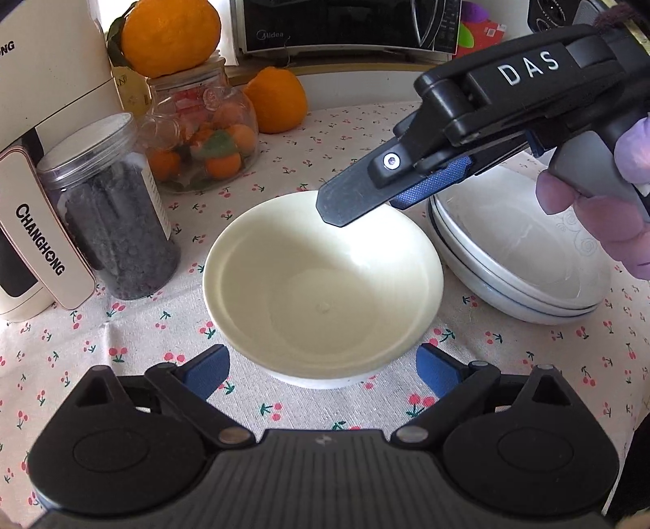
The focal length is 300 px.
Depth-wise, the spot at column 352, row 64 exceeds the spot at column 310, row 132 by 0.064 m.
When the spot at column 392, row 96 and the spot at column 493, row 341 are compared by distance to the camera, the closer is the spot at column 493, row 341.
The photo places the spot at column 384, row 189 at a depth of 0.102 m.
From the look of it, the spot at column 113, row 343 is 0.167 m from the camera.
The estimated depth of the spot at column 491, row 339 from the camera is 0.176 m.
